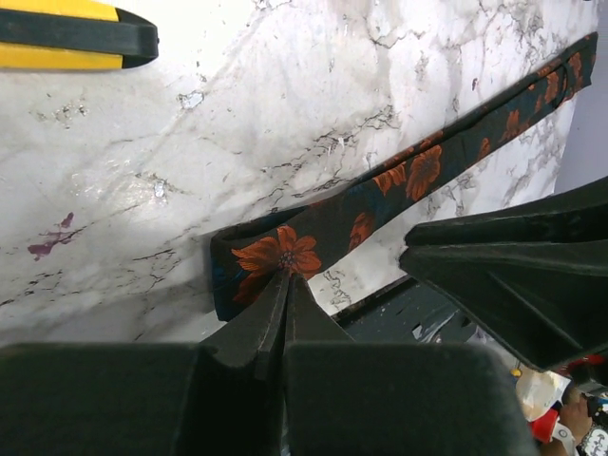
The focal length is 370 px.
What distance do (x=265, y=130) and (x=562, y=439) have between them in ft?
4.725

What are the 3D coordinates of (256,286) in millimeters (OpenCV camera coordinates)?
(-20, 21, 147)

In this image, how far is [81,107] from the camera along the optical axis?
0.098 meters

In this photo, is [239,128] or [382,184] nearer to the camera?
[239,128]

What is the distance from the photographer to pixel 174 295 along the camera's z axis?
135 millimetres

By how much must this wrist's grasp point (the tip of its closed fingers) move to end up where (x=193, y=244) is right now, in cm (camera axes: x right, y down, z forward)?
(-3.5, -1.4, -1.4)

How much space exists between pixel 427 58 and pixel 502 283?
143mm

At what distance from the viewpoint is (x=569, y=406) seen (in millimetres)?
1126

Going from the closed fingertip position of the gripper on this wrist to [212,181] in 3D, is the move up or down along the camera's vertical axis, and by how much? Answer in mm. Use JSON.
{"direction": "up", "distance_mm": 37}

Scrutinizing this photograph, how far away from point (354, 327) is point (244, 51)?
178 millimetres

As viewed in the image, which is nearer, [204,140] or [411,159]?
[204,140]

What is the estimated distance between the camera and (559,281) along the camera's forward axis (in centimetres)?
14.5

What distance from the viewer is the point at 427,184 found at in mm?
241

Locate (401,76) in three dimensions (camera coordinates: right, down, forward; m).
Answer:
(0.053, -0.087, 0.207)

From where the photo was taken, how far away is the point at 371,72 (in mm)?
186

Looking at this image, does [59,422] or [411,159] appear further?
[411,159]

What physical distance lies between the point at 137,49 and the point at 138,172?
0.116 feet

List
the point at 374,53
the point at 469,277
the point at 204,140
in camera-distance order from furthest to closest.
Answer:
the point at 374,53 > the point at 469,277 > the point at 204,140

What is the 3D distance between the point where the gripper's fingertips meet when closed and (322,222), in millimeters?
34

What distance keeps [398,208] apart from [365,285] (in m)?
0.054

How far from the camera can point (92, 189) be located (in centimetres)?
10.6

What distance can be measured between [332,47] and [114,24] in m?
0.098

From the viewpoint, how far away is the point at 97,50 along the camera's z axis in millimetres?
88

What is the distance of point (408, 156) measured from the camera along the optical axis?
0.769 ft

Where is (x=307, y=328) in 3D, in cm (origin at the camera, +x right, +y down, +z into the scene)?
(0.0, 2.2, 8.8)

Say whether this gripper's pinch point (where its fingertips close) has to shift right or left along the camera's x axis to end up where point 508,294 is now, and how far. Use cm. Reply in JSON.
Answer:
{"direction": "right", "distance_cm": 9.3}

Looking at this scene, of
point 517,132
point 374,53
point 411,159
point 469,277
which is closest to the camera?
point 469,277
